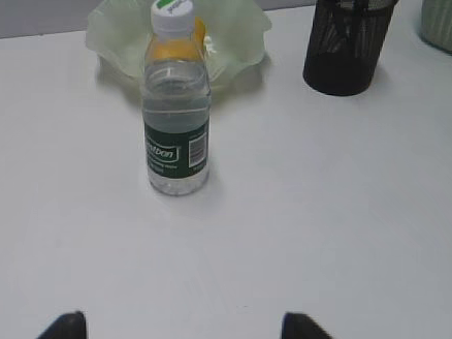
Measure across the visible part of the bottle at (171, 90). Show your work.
Actual size ≈ 5.5 cm
Edge pixels: (141, 92), (209, 88)
Apparent size = √((209 − 141)² + (92 − 88)²) = 68 px
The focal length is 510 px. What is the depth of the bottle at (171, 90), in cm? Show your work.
Distance from the camera = focal length × actual size / apparent size = 510 × 5.5 / 68 = 41.2 cm
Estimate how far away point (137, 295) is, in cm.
40.7
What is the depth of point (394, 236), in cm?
44.3
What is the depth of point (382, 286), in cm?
40.9
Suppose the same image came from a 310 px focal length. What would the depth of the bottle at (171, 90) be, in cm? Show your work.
Distance from the camera = focal length × actual size / apparent size = 310 × 5.5 / 68 = 25.1 cm
